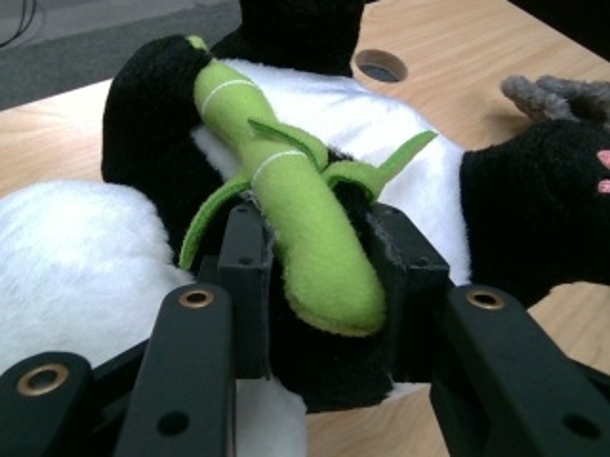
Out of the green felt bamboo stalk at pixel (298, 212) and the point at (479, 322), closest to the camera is the point at (479, 322).
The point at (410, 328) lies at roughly 8.0 cm from the camera.
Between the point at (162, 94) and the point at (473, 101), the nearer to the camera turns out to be the point at (162, 94).
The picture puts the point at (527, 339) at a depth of 6.4 cm.
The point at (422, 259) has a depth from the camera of 7.9 cm.
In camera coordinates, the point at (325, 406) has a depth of 10.3 cm.
